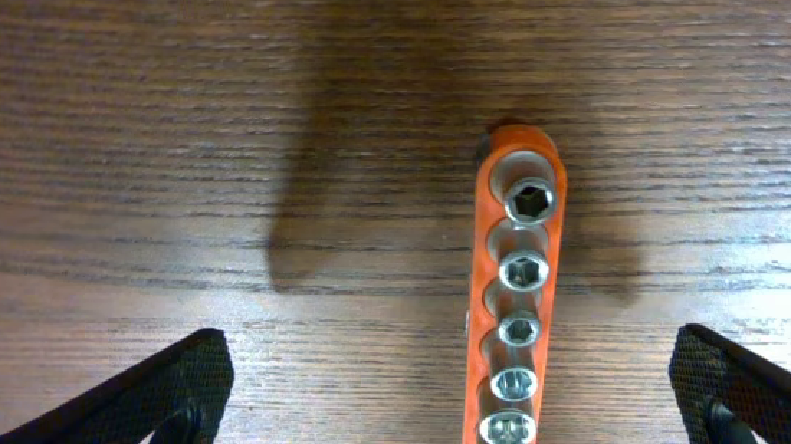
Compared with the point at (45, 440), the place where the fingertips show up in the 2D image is higher.
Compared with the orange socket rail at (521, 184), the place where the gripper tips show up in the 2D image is lower.
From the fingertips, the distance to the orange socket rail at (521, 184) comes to 1.7 inches.
